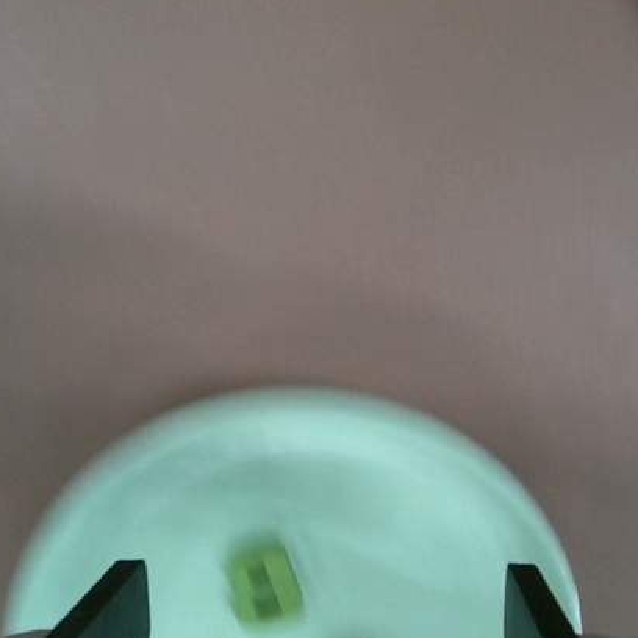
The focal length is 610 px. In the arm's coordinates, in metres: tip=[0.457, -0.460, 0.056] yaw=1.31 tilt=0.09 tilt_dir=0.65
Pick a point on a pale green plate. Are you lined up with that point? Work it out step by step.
Pale green plate: pixel (399, 524)
Going straight down, the gripper lands at: (325, 516)
Error right in the image ≈ 0.027 m
Error up in the image ≈ -0.004 m
Image right, in the arm's axes = (cos(yaw), sin(yaw)) = (cos(1.31), sin(1.31)) = (0.258, 0.966)
Image up, in the arm's axes = (-sin(yaw), cos(yaw)) = (-0.966, 0.258)
Move = error right × image right + error up × image up = 0.027 × (0.258, 0.966) + (-0.004) × (-0.966, 0.258) = (0.011, 0.025) m
New position = tip + move = (0.457, -0.460) + (0.011, 0.025) = (0.468, -0.435) m
Distance to move = √(0.011² + 0.025²) = 0.027 m
Lined up (within 0.02 m)? 0.027 ≥ 0.02, so no
